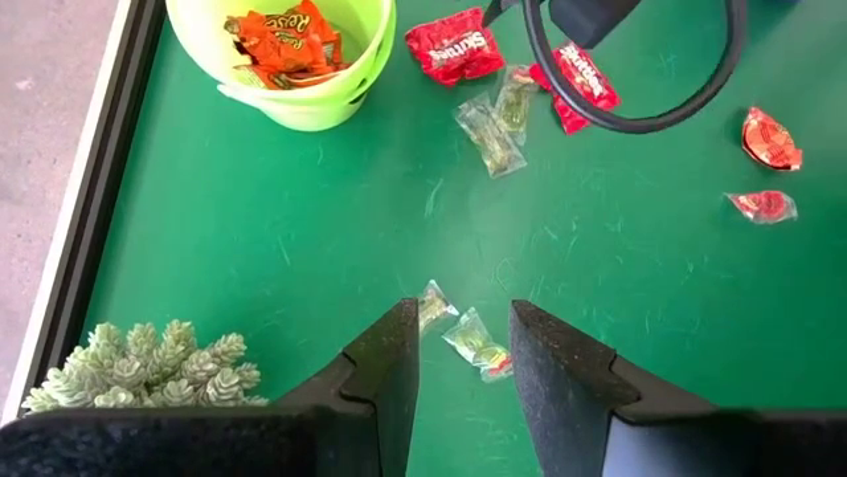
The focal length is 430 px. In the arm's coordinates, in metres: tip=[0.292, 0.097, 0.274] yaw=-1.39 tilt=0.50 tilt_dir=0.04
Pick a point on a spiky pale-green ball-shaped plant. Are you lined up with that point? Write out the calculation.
Spiky pale-green ball-shaped plant: at (142, 371)
Spot straight below the gripper: (417, 308)
Gap right in the image ≈ -0.171 m
Gap up in the image ≈ -0.037 m
Image right, in the arm's axes = (cos(yaw), sin(yaw)) = (cos(-1.39), sin(-1.39)) = (0.180, -0.984)
Image up, in the arm's axes = (-sin(yaw), cos(yaw)) = (0.984, 0.180)
Move = gap right × image right + gap up × image up = -0.171 × (0.180, -0.984) + (-0.037) × (0.984, 0.180) = (-0.067, 0.162) m
Goal = tip + move = (0.292, 0.097) + (-0.067, 0.162) = (0.225, 0.259) m
Distance to move = √((-0.067)² + 0.162²) = 0.175 m
Lined up (within 0.02 m)? 0.175 ≥ 0.02, so no
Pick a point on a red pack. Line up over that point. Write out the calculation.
Red pack: at (454, 48)
Spot straight below the gripper: (417, 308)
Gap right in the image ≈ 0.033 m
Gap up in the image ≈ 0.239 m
Image right, in the arm's axes = (cos(yaw), sin(yaw)) = (cos(-1.39), sin(-1.39)) = (0.180, -0.984)
Image up, in the arm's axes = (-sin(yaw), cos(yaw)) = (0.984, 0.180)
Move = gap right × image right + gap up × image up = 0.033 × (0.180, -0.984) + 0.239 × (0.984, 0.180) = (0.241, 0.011) m
Goal = tip + move = (0.292, 0.097) + (0.241, 0.011) = (0.533, 0.108) m
Distance to move = √(0.241² + 0.011²) = 0.241 m
Lined up before the move (within 0.02 m)? 0.241 ≥ 0.02, so no
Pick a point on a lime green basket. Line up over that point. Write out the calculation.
Lime green basket: at (312, 107)
Spot straight below the gripper: (417, 308)
Gap right in the image ≈ -0.080 m
Gap up in the image ≈ 0.145 m
Image right, in the arm's axes = (cos(yaw), sin(yaw)) = (cos(-1.39), sin(-1.39)) = (0.180, -0.984)
Image up, in the arm's axes = (-sin(yaw), cos(yaw)) = (0.984, 0.180)
Move = gap right × image right + gap up × image up = -0.080 × (0.180, -0.984) + 0.145 × (0.984, 0.180) = (0.128, 0.105) m
Goal = tip + move = (0.292, 0.097) + (0.128, 0.105) = (0.420, 0.202) m
Distance to move = √(0.128² + 0.105²) = 0.166 m
Lined up before the move (within 0.02 m)? 0.166 ≥ 0.02, so no
